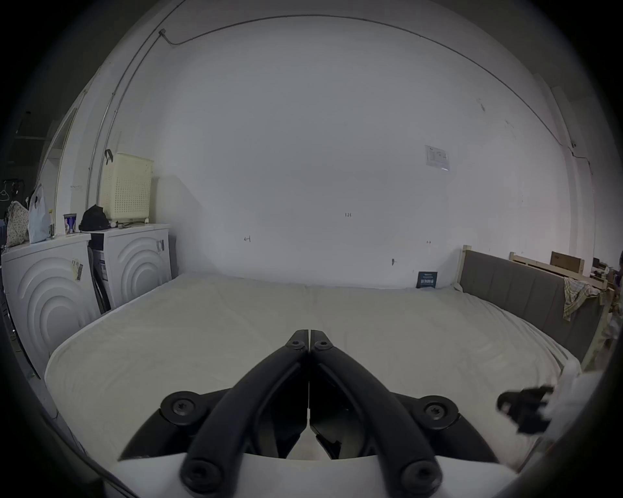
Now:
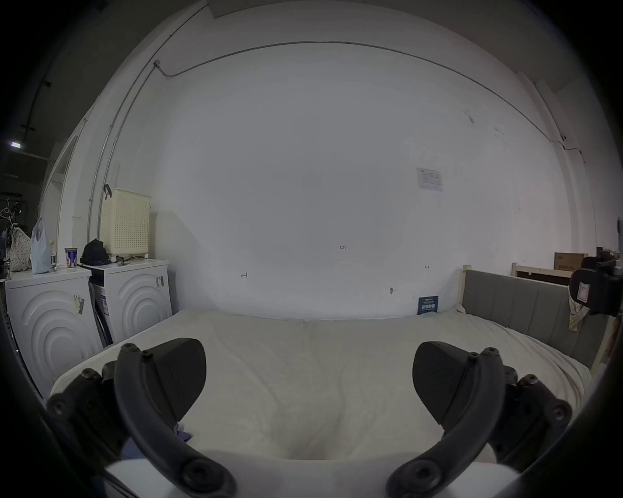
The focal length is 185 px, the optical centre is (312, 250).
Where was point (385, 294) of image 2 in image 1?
[386, 265]
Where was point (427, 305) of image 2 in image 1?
[426, 280]
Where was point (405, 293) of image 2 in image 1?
[405, 266]
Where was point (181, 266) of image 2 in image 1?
[183, 230]
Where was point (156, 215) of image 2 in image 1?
[158, 180]
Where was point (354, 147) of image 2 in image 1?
[365, 118]
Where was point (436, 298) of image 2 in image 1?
[435, 274]
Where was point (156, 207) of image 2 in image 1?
[158, 171]
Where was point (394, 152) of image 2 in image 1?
[404, 128]
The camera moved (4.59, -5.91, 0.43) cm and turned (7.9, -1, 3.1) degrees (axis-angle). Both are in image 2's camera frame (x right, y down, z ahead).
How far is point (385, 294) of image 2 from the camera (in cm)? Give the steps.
Same point in image 1: (386, 265)
Lens distortion: too large to triangulate
Depth ≈ 113.7 cm
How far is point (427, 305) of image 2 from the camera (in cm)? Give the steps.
Same point in image 1: (426, 280)
Lens distortion: too large to triangulate
Depth ≈ 112.4 cm
